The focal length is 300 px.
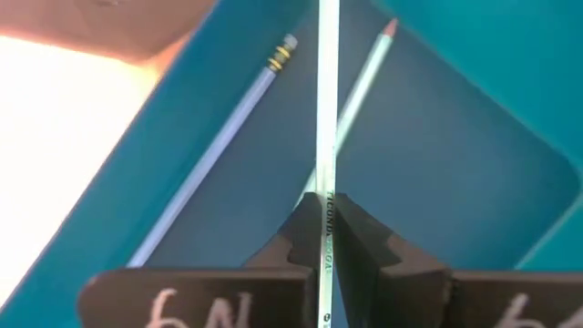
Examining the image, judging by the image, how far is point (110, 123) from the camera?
153 millimetres

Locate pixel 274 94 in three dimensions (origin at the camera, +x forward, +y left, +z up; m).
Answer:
(0.148, 0.008, 0.034)

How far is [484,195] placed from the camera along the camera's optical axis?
0.150 m

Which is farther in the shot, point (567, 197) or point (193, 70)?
point (567, 197)

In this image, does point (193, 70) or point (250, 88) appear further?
point (250, 88)

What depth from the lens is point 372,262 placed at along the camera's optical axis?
0.062 metres

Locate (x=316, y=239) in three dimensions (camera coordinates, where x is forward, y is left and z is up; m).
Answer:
(0.071, -0.006, -0.018)

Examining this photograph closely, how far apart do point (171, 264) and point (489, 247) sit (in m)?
0.169

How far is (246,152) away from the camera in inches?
5.95

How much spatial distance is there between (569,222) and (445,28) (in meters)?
0.116

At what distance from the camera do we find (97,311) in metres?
0.035

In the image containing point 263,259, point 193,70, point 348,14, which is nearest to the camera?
point 263,259

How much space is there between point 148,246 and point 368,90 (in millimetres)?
139

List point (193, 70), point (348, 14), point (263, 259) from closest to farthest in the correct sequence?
1. point (263, 259)
2. point (193, 70)
3. point (348, 14)

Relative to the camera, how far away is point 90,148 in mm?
155

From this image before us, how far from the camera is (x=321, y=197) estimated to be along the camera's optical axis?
0.097m

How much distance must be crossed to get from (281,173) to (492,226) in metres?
0.113

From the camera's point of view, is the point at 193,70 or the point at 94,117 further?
the point at 94,117

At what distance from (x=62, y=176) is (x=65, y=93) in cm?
4.4

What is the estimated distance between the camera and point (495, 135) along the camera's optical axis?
14.7 cm

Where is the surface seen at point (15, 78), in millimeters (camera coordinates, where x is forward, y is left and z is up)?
(152, 143, 44)

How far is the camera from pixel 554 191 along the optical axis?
149mm

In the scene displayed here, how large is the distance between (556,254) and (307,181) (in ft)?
0.419
